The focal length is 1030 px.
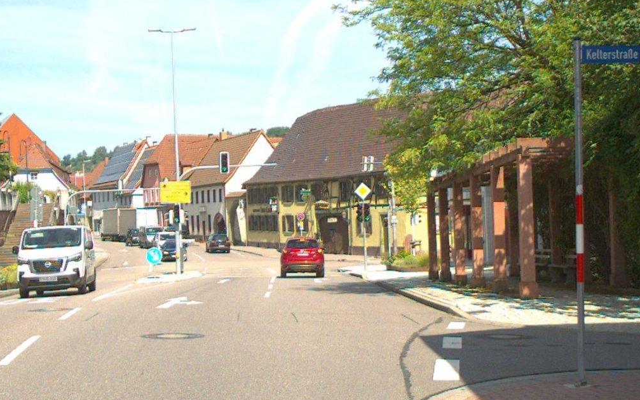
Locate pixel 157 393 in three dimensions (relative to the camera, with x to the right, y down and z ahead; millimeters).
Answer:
(-1419, 1625, 8908)

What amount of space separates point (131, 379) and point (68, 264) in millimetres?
19205

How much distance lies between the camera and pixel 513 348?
12.5 meters

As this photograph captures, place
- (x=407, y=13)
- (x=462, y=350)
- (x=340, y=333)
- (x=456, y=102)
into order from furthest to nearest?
(x=407, y=13), (x=456, y=102), (x=340, y=333), (x=462, y=350)

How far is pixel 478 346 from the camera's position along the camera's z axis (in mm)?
12539

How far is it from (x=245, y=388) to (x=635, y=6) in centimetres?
1179

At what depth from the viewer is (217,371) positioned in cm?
1052

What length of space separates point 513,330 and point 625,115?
6.40m

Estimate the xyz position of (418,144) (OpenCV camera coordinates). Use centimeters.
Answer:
(242, -130, 2551)

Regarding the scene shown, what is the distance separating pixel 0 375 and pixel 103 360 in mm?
1478

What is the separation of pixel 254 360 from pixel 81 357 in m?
1.95

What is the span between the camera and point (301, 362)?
10.9 meters

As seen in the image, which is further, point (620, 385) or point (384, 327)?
point (384, 327)

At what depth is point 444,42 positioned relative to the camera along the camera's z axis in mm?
24716

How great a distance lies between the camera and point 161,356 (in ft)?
37.7

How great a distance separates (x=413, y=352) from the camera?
39.2ft

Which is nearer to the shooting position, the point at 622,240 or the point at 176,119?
the point at 622,240

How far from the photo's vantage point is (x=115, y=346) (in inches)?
489

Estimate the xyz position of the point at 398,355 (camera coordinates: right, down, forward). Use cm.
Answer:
(87, 165, 1149)

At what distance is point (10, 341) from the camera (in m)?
13.1

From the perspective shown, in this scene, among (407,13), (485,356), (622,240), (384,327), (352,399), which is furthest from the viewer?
(407,13)

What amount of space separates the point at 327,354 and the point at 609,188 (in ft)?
40.8

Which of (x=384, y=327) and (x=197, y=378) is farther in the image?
(x=384, y=327)
